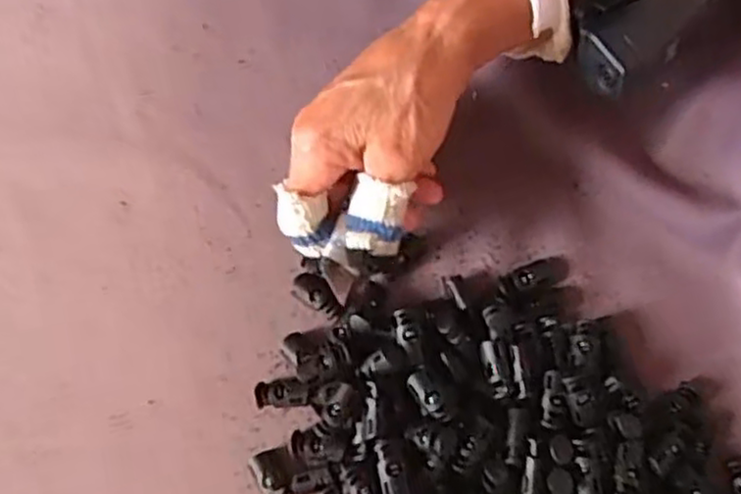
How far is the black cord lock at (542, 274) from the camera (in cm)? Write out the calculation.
Opposite edges: (511, 284), (567, 265)
Actual size ≈ 3.0 cm
Size in pixels = √((567 − 511)² + (284 − 265)²) = 59 px
Focal length ≈ 730 px
Distance = focal length × actual size / size in pixels = 730 × 3.0 / 59 = 37.1 cm
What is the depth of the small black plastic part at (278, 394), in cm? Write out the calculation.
Opposite edges: (254, 397), (311, 389)
Actual size ≈ 2.9 cm
Size in pixels = √((311 − 254)² + (397 − 389)²) = 58 px
Distance = focal length × actual size / size in pixels = 730 × 2.9 / 58 = 36.5 cm
